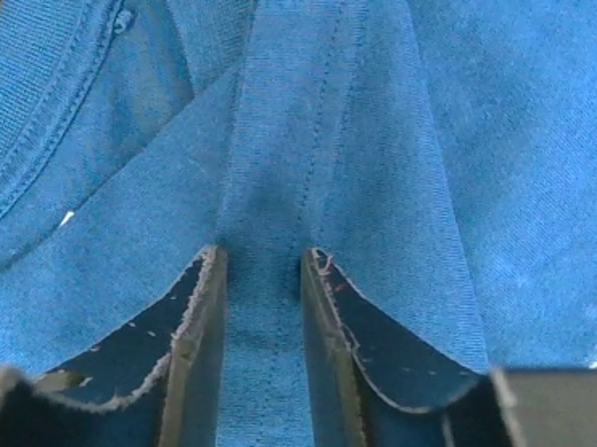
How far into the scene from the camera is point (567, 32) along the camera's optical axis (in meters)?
0.146

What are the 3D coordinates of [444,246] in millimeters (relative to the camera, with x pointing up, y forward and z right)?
(-5, 147, 33)

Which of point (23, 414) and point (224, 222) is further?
point (224, 222)

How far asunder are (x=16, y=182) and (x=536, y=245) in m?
0.128

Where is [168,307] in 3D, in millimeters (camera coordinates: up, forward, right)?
(-14, 107, -22)

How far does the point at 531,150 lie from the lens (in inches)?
5.97

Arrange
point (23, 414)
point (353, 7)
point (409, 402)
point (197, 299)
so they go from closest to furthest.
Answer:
point (23, 414) < point (409, 402) < point (197, 299) < point (353, 7)

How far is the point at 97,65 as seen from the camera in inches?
5.65

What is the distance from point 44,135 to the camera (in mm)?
146

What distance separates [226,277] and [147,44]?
57 mm

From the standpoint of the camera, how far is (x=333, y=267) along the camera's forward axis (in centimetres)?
13.3

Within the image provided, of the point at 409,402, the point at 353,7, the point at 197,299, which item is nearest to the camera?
the point at 409,402

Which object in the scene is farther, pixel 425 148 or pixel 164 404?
pixel 425 148

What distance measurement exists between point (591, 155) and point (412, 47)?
5.3 centimetres

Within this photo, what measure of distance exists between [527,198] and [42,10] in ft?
0.405

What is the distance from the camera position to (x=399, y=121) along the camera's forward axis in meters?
0.142

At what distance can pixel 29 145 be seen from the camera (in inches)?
5.76

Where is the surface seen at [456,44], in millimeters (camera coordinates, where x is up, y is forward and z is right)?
(41, 144, 36)

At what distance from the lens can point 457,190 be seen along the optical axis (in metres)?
0.152

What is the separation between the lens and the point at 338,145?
0.465ft

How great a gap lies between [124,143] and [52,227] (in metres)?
0.027

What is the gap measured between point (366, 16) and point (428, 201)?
4.4cm

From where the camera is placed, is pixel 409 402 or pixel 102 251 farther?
pixel 102 251
